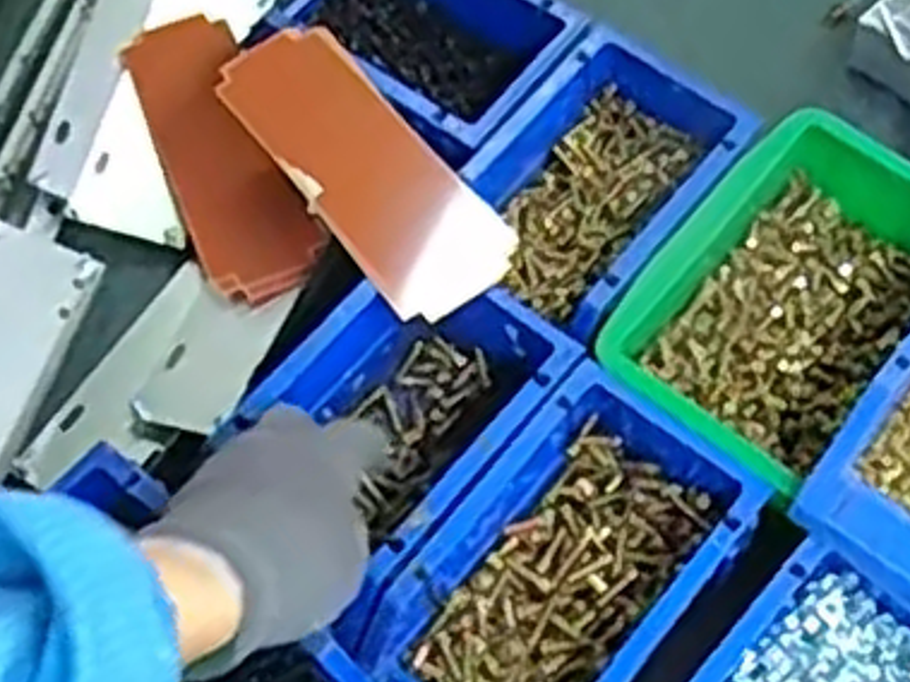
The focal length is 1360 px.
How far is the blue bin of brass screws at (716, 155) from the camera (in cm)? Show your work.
Edge pixels: (737, 104), (557, 325)
Real size ≈ 14.2 cm
Size in the image = √((737 − 557)² + (325 − 104)²) = 285 px
Distance = focal length × real size / size in the image = 1360 × 14.2 / 285 = 67.8 cm
